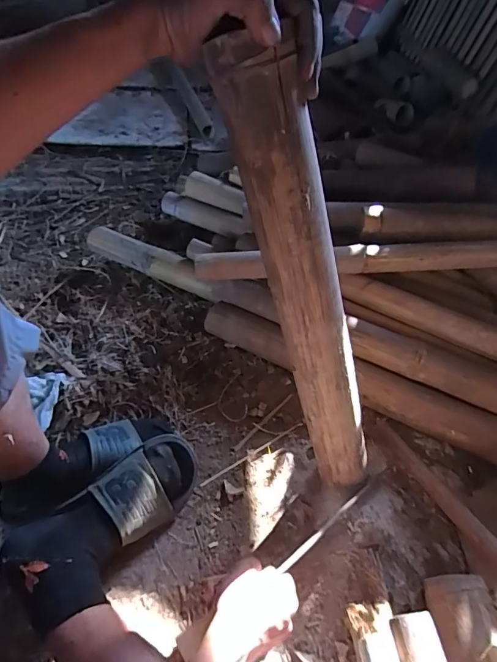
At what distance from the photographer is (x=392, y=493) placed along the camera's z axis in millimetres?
683

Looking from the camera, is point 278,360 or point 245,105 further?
point 278,360

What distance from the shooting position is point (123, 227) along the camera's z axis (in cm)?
122.8

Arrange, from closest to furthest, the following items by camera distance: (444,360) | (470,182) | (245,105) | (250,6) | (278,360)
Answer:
(250,6)
(245,105)
(444,360)
(278,360)
(470,182)

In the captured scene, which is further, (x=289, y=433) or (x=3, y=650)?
(x=289, y=433)

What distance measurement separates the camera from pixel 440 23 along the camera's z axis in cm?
218.2

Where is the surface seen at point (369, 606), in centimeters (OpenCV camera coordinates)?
(15.0, 34.2, 53.5)

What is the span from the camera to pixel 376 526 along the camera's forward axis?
2.080ft

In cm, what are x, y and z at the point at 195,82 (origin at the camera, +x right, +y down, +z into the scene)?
(-25.3, -118.4, 205.5)

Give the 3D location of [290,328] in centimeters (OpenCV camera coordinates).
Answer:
(4.8, -0.3, 49.3)

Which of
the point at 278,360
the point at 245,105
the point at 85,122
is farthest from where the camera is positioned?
the point at 85,122

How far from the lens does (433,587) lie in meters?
0.533

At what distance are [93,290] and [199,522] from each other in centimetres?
62.3

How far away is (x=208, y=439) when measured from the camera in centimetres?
75.6

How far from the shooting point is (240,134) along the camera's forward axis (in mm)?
376

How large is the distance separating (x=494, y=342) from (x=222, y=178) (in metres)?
0.743

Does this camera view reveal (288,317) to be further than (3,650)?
No

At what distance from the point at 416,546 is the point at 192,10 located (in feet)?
2.274

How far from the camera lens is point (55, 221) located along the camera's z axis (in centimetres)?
126.4

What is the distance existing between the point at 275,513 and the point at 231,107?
0.558m

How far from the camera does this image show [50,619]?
1.585 ft

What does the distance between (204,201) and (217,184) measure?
0.178 ft

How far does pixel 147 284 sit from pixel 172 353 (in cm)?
23.5
